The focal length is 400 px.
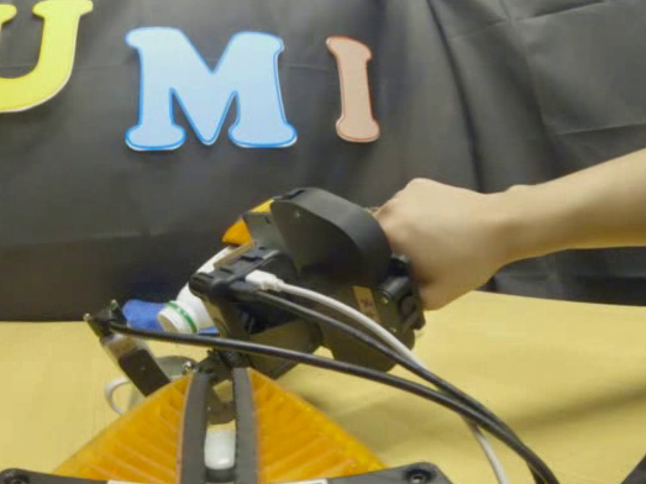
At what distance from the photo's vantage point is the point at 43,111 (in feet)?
1.993

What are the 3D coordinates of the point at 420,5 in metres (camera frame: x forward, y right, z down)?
(1.102, 0.400, -0.877)

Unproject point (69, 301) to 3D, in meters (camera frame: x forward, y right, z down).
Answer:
(0.674, -0.502, 0.153)

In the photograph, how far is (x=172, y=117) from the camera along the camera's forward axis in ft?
2.441

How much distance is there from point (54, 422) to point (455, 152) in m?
1.139

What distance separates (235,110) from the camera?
81.5 centimetres

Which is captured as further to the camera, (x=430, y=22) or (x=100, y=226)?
(x=430, y=22)

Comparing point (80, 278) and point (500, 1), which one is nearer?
point (80, 278)

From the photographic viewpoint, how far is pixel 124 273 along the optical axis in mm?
718

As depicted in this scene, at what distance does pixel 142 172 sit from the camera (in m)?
0.721

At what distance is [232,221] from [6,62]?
2.146ft

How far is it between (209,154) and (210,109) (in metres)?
0.119

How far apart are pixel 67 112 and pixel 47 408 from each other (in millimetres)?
647

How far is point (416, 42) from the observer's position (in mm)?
1087

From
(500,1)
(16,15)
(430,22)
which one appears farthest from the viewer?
(430,22)

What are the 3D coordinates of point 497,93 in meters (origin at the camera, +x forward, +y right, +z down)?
(0.990, 0.532, -0.451)

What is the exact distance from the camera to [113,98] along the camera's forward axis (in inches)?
26.87

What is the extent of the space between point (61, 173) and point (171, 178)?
23.0cm

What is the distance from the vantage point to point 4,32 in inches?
21.09

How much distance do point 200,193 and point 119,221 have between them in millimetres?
183

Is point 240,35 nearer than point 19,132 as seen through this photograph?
No

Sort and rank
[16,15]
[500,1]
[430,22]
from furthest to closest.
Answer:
[430,22]
[500,1]
[16,15]

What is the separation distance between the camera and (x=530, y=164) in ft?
3.104
